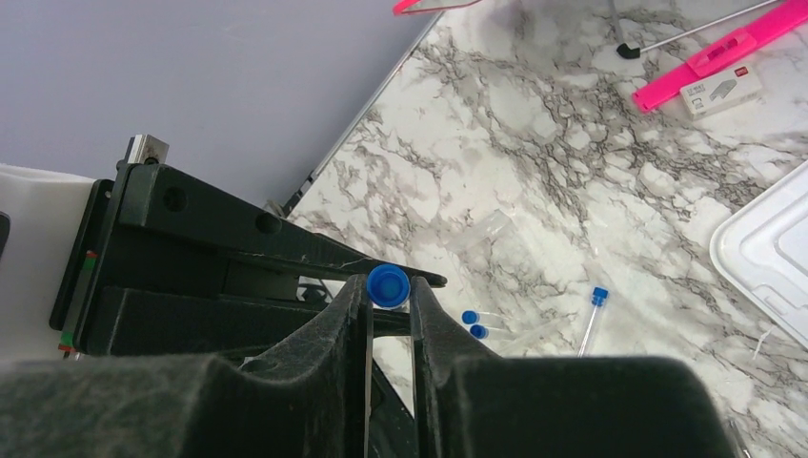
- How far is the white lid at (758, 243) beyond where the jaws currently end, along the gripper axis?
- About 12.7 cm
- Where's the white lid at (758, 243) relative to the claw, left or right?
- Right
